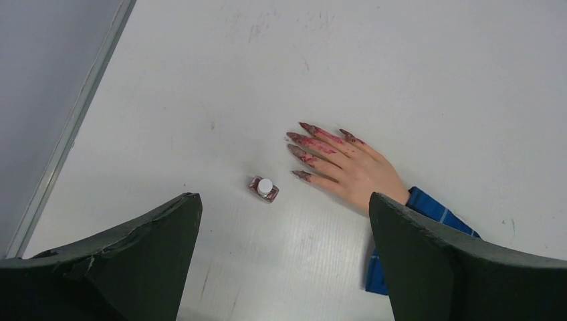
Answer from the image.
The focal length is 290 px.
[INFO] TCP to the white cap along tool axis: 11.4 cm
[INFO] measured fingertip distance to the cloth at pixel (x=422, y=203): 26.6 cm
[INFO] the white cap side relative to gripper (left/right): left
